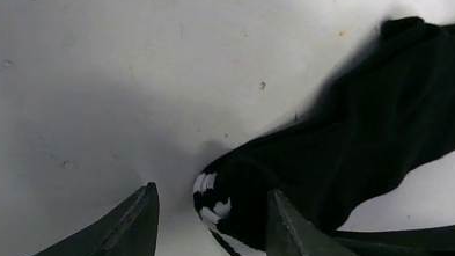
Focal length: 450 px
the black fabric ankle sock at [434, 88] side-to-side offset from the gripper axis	right by 0.106 meters
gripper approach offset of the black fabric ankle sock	0.083 meters
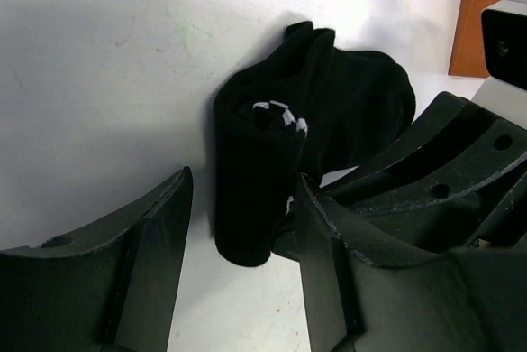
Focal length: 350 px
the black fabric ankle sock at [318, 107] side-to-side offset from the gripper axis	right by 0.041 meters
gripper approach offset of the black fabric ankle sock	0.064 meters
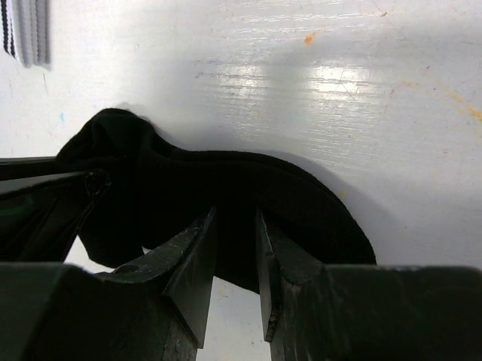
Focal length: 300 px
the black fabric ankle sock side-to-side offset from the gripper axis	left by 0.043 meters
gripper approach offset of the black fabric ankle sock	0.025 meters
